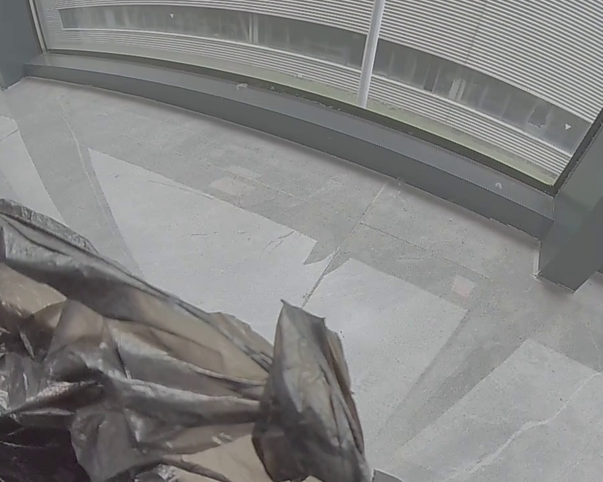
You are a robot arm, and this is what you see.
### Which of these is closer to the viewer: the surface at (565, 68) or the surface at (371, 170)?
surface at (565, 68)

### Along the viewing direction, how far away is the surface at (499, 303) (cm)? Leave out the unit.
37.4

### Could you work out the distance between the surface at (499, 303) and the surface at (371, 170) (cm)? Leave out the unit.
28.9

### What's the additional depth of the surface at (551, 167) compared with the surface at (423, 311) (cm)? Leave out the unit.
9.1

